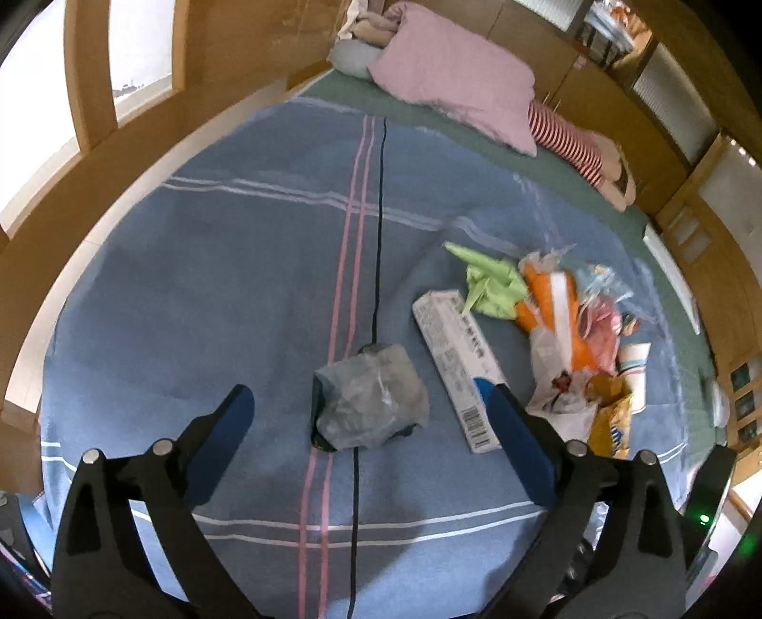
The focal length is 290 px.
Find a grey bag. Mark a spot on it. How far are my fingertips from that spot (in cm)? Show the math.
Where the fingertips would meet: pixel (369, 382), depth ≈ 13.1 cm
Grey bag: pixel (369, 400), depth ≈ 15.5 cm
Ahead = object depth - fingertip depth = 15.5 - 13.1 = 2.4 cm
Right of the fingertips ≈ 0.0 cm
Down from the fingertips ≈ 1.7 cm
Straight-line distance = sqrt(ahead^2 + right^2 + down^2) = sqrt(2.4^2 + 0.0^2 + 1.7^2) = 2.9 cm
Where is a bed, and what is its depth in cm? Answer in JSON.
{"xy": [191, 286], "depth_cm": 20.6}
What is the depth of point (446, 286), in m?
0.278
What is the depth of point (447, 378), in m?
0.218
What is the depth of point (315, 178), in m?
0.314
